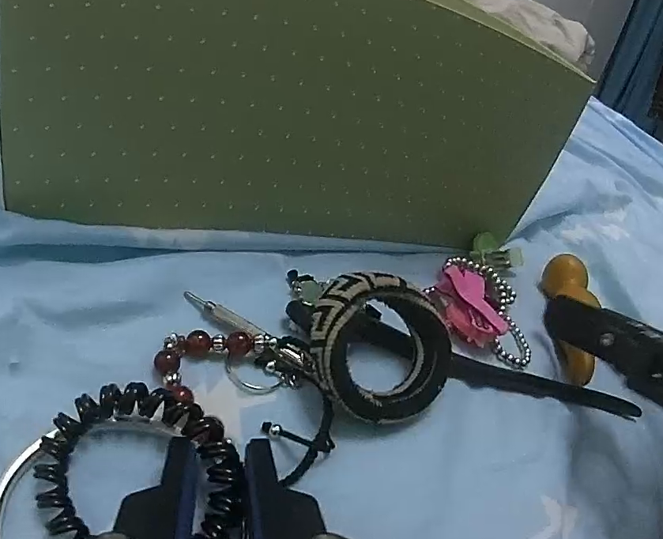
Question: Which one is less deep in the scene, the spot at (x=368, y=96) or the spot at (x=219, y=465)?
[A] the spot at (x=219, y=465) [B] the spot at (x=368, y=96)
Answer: A

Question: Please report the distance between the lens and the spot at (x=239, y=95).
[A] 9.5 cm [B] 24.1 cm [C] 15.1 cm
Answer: C

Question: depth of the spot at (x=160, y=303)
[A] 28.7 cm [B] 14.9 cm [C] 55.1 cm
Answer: B

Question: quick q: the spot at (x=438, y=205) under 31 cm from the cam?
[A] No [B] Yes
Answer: B

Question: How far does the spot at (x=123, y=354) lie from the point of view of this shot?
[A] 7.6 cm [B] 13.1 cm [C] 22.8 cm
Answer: B

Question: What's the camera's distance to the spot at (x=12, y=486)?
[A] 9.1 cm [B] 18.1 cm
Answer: A

